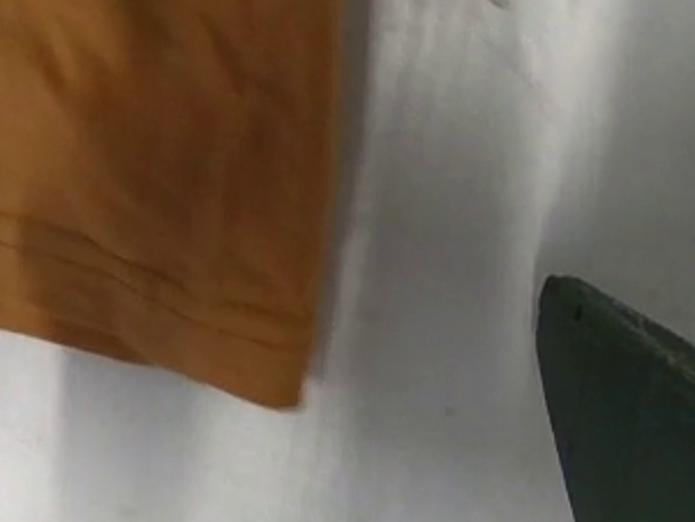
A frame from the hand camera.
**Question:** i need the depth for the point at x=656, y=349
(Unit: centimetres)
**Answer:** ~11.2 centimetres

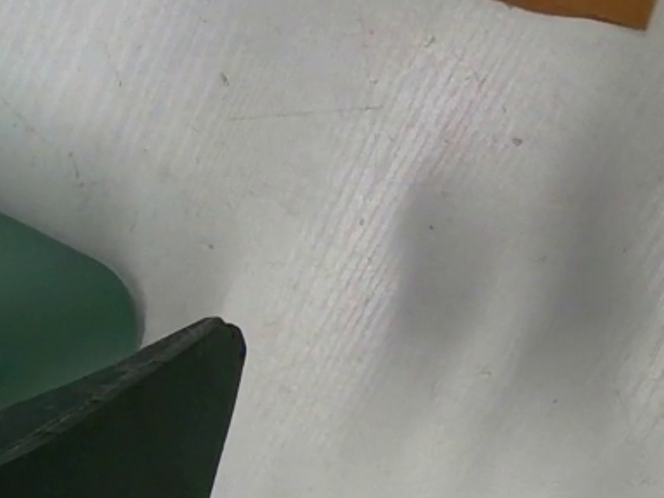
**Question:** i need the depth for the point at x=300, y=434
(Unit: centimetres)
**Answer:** ~25.2 centimetres

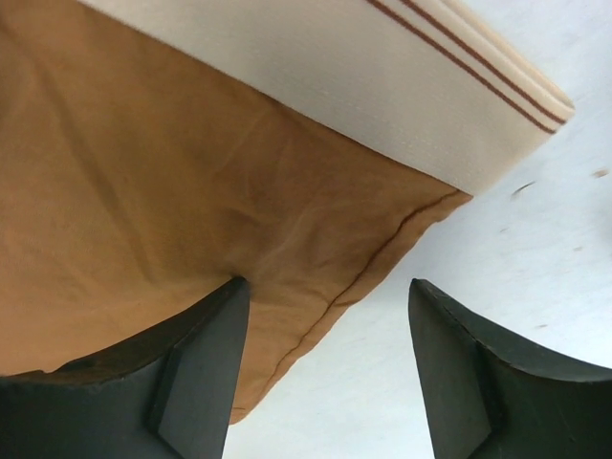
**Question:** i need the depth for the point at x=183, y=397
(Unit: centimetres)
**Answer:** ~8.2 centimetres

